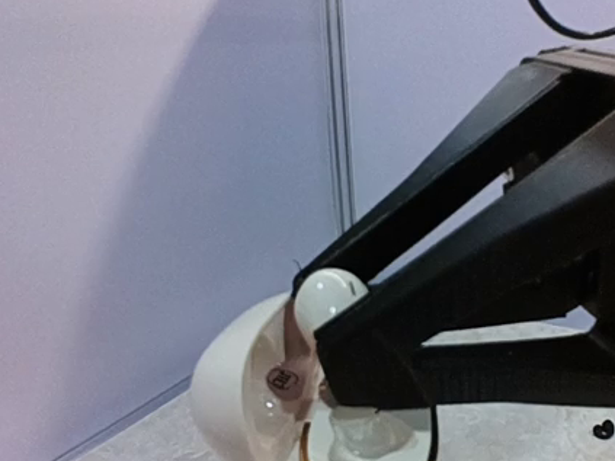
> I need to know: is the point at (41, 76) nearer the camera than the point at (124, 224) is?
Yep
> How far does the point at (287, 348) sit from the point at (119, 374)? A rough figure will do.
I'd say 0.62 meters.
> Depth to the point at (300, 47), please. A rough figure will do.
Approximately 0.85 meters.
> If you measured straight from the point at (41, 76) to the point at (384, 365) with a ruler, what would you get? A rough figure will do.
It comes to 0.57 meters.
